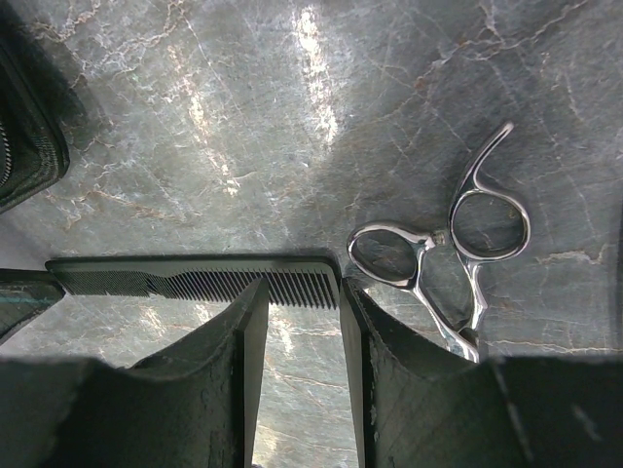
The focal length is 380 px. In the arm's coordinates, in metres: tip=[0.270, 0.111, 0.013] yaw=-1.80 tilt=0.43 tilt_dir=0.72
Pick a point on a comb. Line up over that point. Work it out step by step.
Comb: pixel (304, 282)
Spot straight below the gripper: (309, 279)
Error right in the picture: about -0.003 m
Error up in the picture: about -0.002 m
Picture right, in the arm's axes = (cos(yaw), sin(yaw)) = (cos(-1.80), sin(-1.80)) = (-0.227, -0.974)
Picture up, in the arm's axes = (-sin(yaw), cos(yaw)) = (0.974, -0.227)
Move = error right * picture right + error up * picture up = -0.003 * (-0.227, -0.974) + (-0.002) * (0.974, -0.227) = (-0.001, 0.003) m
Target = tip + move = (0.270, 0.111) + (-0.001, 0.003) = (0.269, 0.114) m
Distance to move = sqrt((-0.001)^2 + 0.003^2) = 0.003 m
Already lined up (within 0.02 m)? 0.003 < 0.02, so yes
